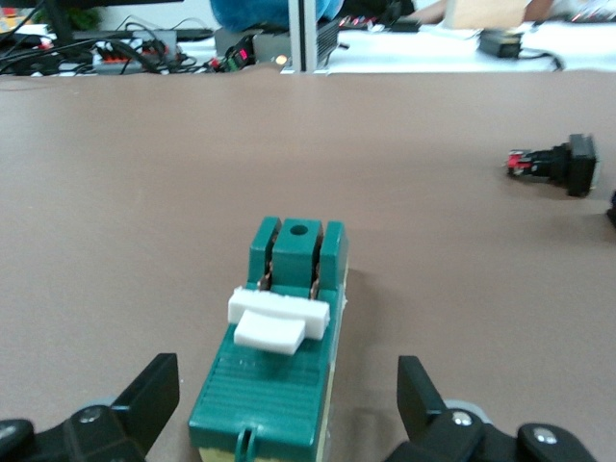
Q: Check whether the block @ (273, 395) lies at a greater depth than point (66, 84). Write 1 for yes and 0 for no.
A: 0
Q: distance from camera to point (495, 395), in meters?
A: Roughly 0.158 meters
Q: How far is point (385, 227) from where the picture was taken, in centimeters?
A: Roughly 26.2 centimeters
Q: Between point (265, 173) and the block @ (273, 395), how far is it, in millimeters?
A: Roughly 236 millimeters
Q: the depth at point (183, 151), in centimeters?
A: Roughly 38.3 centimeters
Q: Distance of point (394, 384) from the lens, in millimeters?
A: Roughly 163 millimeters
